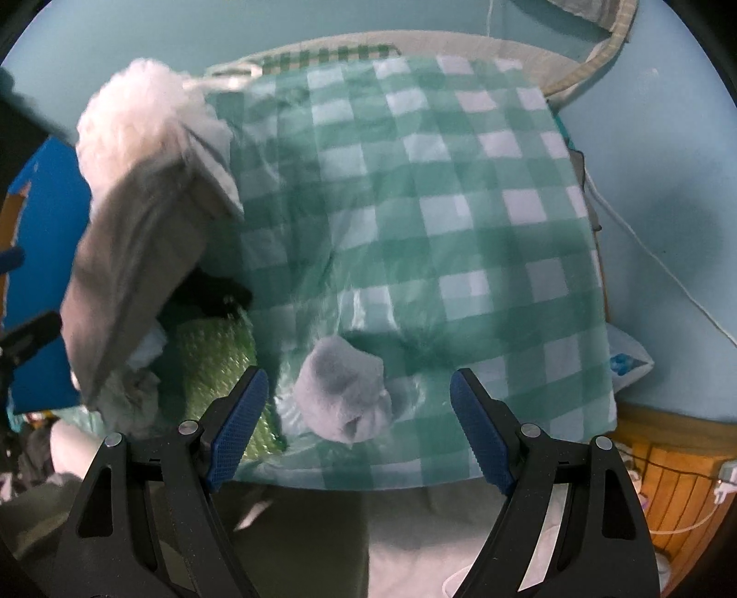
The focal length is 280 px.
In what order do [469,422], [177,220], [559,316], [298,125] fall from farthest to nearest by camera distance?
1. [298,125]
2. [559,316]
3. [177,220]
4. [469,422]

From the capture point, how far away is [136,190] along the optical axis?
0.120m

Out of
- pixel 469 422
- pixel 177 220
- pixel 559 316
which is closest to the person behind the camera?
pixel 469 422

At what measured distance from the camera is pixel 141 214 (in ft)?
0.394

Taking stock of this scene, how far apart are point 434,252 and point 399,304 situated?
0.142ft

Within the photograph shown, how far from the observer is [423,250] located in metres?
0.188

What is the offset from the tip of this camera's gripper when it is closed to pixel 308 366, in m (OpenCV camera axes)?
(-0.028, 0.002, 0.023)

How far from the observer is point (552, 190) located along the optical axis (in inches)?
7.24

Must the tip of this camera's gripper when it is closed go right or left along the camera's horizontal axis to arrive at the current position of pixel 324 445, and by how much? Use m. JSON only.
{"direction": "left", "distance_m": 0.024}

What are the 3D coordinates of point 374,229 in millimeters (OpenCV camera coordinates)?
(12, -47, 193)

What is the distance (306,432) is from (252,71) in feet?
0.931

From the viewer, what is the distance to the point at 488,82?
20.3 centimetres

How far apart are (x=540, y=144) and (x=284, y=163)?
0.227m

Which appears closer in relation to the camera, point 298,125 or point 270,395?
point 270,395

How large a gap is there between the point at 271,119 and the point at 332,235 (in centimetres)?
14.0

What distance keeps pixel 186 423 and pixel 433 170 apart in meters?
0.216

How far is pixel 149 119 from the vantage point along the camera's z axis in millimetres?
129

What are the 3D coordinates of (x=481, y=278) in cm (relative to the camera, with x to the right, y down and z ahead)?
(8.5, -1.3, 18.2)

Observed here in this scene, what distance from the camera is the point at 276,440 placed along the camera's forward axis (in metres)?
0.172

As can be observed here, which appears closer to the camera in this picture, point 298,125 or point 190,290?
point 190,290

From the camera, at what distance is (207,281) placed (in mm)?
176

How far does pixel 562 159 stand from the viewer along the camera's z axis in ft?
0.606

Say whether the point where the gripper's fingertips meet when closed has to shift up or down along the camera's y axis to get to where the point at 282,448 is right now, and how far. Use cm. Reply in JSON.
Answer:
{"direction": "down", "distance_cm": 6.9}

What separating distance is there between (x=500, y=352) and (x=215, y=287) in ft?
0.655

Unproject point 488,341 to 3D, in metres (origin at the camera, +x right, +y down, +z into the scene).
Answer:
(0.089, 0.030, 0.176)

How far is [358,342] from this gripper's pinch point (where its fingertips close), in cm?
5.5

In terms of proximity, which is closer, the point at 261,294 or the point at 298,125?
the point at 261,294
